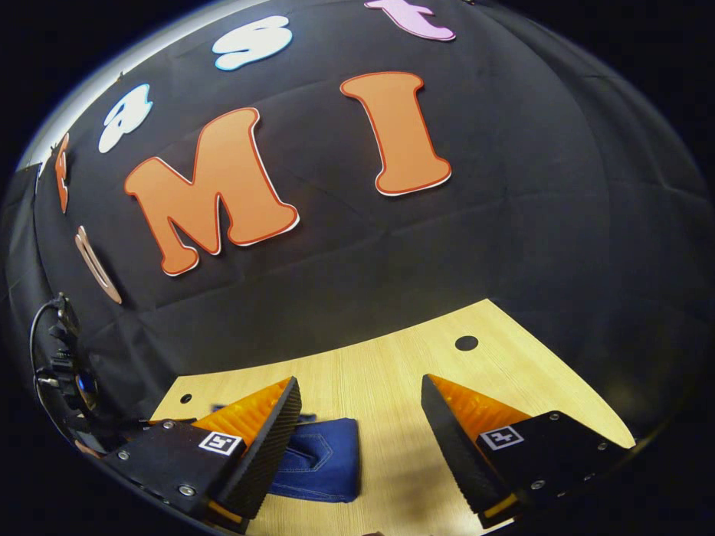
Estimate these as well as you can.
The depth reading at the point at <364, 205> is 18 in.
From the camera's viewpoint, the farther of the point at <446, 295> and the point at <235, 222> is the point at <446, 295>.
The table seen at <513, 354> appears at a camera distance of 17 in.
